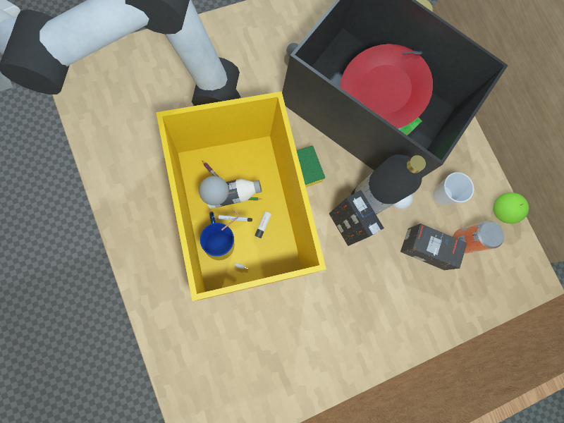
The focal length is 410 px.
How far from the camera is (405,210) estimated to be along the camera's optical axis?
1.063 m

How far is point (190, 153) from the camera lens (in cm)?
103.0

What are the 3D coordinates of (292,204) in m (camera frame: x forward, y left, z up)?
(0.939, -0.025, 0.015)

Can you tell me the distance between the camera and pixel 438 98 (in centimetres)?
113.6

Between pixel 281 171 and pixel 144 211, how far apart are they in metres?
0.348

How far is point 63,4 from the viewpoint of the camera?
6.802 feet

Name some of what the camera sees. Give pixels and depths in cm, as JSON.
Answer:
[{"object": "cup", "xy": [455, 189], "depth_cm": 106.6}, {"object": "battery", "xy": [263, 225], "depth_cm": 99.4}, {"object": "plate", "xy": [390, 82], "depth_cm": 101.2}, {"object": "can", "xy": [481, 236], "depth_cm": 94.0}]

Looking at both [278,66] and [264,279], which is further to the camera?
[278,66]

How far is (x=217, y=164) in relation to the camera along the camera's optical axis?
3.383ft

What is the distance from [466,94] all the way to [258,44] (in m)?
0.570

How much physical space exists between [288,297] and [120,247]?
0.419 meters

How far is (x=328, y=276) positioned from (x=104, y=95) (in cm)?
73.2

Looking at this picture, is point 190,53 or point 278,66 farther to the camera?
point 278,66

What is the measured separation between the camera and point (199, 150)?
1.034m

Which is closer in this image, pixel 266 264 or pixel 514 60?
pixel 266 264

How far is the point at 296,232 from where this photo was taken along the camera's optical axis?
0.969 meters

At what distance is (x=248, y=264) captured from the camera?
0.989 metres

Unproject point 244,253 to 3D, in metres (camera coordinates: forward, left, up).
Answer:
(0.994, 0.091, -0.103)
